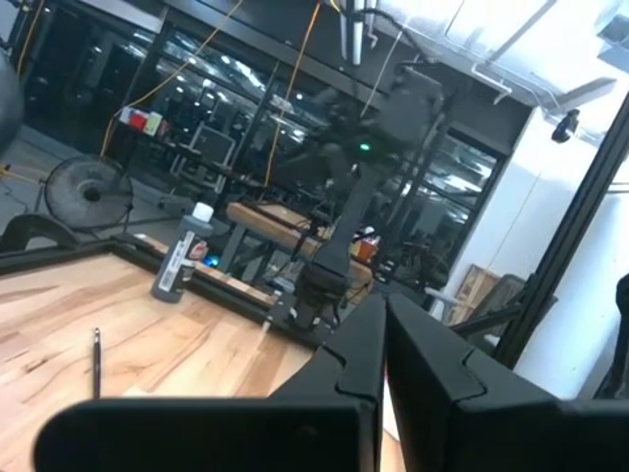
- viewer distance to the spot at (292, 231) (cm): 205
- viewer distance to the spot at (568, 83) (cm): 361
- viewer distance to the spot at (67, 78) (cm): 431
- viewer distance to the spot at (392, 36) (cm): 418
